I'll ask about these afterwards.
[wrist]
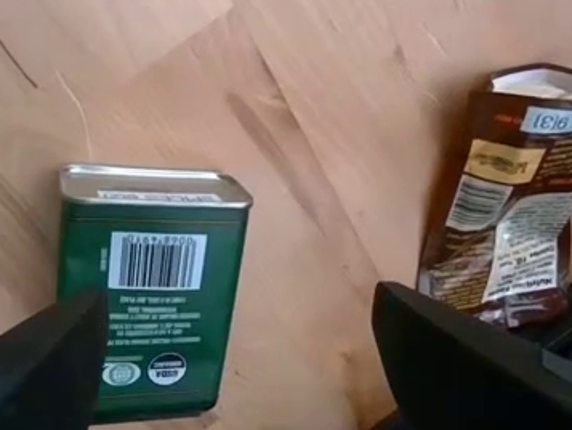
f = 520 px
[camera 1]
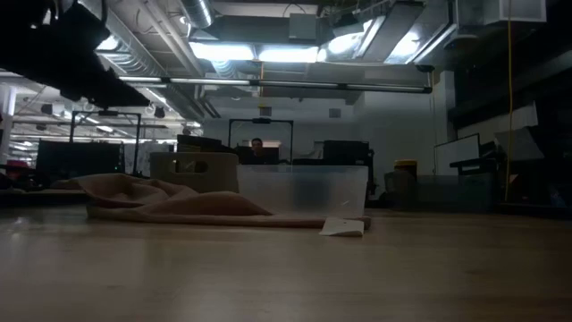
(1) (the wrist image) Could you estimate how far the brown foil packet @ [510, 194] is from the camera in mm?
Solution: ~216 millimetres
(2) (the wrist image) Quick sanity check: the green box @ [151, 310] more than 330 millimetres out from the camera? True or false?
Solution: false
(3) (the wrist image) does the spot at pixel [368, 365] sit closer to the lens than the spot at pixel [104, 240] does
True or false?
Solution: false
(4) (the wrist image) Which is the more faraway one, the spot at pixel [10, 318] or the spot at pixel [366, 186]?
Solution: the spot at pixel [366, 186]
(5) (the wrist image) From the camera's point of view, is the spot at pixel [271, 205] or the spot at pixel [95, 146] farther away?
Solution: the spot at pixel [271, 205]
